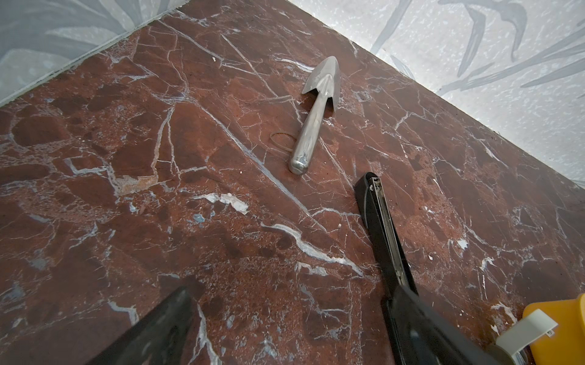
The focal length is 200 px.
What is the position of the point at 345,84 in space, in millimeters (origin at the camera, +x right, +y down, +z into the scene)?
(103, -174, 393)

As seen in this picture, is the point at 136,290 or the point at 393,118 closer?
the point at 136,290

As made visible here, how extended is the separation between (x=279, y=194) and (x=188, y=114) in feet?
0.470

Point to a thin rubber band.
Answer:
[281,141]

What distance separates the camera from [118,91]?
0.231 m

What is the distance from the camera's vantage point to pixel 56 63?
25.5 centimetres

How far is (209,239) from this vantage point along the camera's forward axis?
7.71 inches

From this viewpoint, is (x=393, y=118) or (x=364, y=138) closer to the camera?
(x=364, y=138)

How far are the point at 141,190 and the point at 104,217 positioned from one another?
0.110 feet

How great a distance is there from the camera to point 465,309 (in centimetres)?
25.9

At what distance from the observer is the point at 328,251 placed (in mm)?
232

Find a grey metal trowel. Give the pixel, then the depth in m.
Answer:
(312, 126), 0.269 m

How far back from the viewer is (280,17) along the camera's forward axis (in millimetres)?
423

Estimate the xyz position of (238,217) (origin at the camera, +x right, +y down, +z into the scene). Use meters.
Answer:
(-0.055, 0.035, 0.215)

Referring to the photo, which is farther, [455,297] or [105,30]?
[105,30]

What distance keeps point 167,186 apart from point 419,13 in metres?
0.583

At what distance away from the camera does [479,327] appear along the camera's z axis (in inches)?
9.98

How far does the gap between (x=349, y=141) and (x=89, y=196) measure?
313 millimetres

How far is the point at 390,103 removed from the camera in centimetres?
41.9
